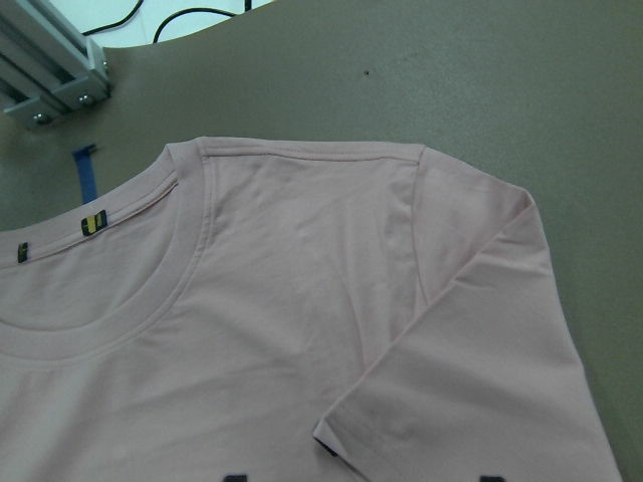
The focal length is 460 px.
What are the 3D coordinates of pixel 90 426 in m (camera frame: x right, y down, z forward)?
(-0.123, 0.099, 0.247)

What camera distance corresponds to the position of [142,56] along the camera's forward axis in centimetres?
30.9

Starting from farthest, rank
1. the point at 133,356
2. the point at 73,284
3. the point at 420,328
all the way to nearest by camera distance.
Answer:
the point at 73,284
the point at 133,356
the point at 420,328

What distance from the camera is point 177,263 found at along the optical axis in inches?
10.43

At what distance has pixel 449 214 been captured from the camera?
0.801ft

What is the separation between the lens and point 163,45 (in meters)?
0.310

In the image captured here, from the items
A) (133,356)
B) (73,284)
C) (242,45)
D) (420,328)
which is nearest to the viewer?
(420,328)

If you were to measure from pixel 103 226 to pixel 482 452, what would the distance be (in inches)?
9.41

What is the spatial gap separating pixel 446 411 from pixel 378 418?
0.106ft

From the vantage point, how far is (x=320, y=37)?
0.955 ft

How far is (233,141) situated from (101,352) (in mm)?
142

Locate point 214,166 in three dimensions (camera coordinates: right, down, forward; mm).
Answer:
(-65, -44, 278)

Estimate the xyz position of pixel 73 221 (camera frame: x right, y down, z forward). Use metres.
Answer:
(-0.153, -0.011, 0.286)

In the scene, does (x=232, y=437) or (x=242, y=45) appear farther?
(x=242, y=45)

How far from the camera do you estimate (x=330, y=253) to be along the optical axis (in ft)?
0.821

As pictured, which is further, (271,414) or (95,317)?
(95,317)

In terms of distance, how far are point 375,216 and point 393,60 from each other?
98 millimetres

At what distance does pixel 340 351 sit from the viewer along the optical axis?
0.770 ft

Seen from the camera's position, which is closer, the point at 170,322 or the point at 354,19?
the point at 170,322

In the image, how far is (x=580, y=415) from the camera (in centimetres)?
20.7

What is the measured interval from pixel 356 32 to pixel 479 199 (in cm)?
13.1

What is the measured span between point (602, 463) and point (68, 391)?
0.266 metres

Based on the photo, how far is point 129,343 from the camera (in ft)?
0.838
